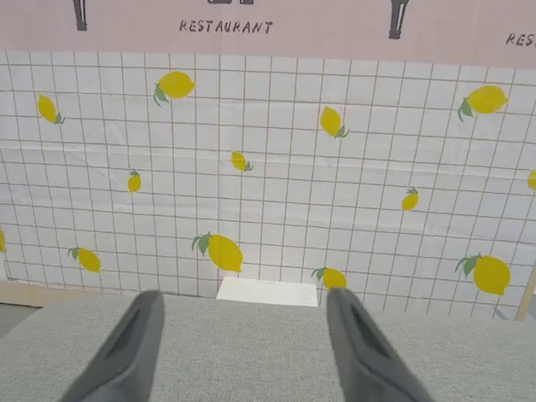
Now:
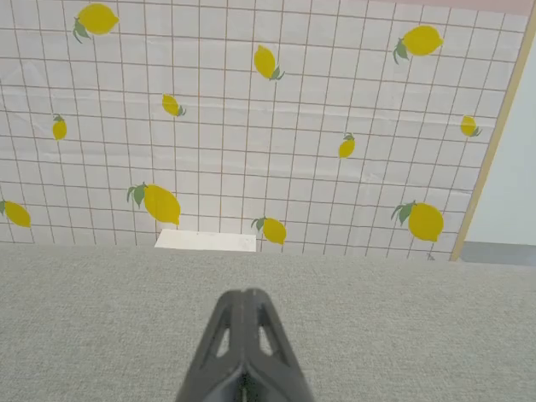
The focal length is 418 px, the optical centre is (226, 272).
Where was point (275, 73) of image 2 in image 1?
[340, 132]
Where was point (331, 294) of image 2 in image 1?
[426, 356]
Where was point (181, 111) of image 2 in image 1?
[248, 166]
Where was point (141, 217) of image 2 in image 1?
[204, 264]
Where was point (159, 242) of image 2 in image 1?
[222, 291]
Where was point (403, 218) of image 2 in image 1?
[467, 271]
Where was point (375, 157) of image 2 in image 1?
[438, 210]
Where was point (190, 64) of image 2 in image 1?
[260, 124]
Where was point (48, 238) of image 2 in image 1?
[115, 283]
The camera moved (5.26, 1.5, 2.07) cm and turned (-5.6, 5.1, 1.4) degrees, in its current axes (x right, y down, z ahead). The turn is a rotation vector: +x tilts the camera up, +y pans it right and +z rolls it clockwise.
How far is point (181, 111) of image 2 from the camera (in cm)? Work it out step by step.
In image 1: (248, 166)
Lens distortion: small
With the camera's turn undone = (248, 166) rotated by (5.6, -5.1, -1.4) degrees = (208, 121)
Disparity in x = 208 - 181 = 27 px
Pixels from centre = 208 - 226 = -18 px
Depth = (focal length * move right - pixels from centre * move ahead) / disparity = (418 * 5.26 - (-18) * 2.07) / 27 = (2198.68 - (-37.26)) / 27 = 2235.94 / 27 = 82.8 cm
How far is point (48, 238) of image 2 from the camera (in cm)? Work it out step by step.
In image 1: (115, 283)
Lens distortion: small
With the camera's turn undone = (115, 283) rotated by (5.6, -5.1, -1.4) degrees = (74, 245)
Disparity in x = 74 - 48 = 26 px
Pixels from centre = 74 - 226 = -152 px
Depth = (focal length * move right - pixels from centre * move ahead) / disparity = (418 * 5.26 - (-152) * 2.07) / 26 = (2198.68 - (-314.64)) / 26 = 2513.32 / 26 = 96.7 cm
